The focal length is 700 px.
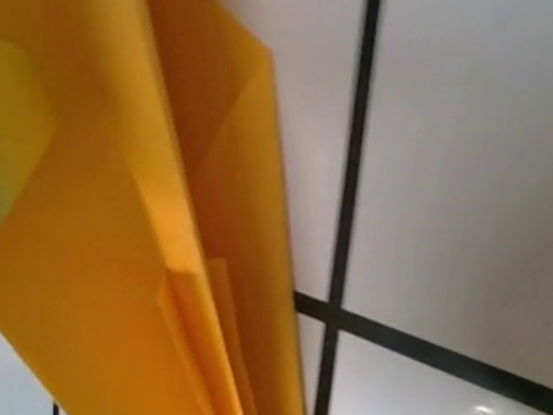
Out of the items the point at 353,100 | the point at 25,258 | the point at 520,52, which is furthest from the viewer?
the point at 25,258

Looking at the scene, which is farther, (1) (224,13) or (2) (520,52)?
(1) (224,13)

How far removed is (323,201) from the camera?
129 mm

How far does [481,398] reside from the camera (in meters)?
0.108

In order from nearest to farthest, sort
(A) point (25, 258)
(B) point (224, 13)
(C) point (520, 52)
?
(C) point (520, 52) < (B) point (224, 13) < (A) point (25, 258)

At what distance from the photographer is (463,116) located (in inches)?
4.26

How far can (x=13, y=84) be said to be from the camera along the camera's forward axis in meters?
0.123

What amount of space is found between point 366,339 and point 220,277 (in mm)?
36

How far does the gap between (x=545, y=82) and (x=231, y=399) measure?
83 mm

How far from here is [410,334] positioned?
0.117 meters

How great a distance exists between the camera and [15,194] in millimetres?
113

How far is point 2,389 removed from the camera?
0.234m

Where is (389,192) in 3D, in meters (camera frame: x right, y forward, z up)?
(0.019, 0.119, 0.002)

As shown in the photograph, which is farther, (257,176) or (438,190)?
(257,176)

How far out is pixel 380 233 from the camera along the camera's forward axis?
120 millimetres

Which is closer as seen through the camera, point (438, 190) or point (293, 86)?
point (438, 190)

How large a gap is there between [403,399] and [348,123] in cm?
4.9

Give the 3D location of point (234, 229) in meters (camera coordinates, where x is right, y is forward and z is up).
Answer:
(-0.009, 0.143, -0.005)

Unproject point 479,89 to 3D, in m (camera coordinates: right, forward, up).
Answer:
(0.030, 0.106, 0.018)

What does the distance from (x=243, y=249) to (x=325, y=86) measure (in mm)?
37

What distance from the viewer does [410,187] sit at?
11.5 centimetres

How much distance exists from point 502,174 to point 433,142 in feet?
0.042
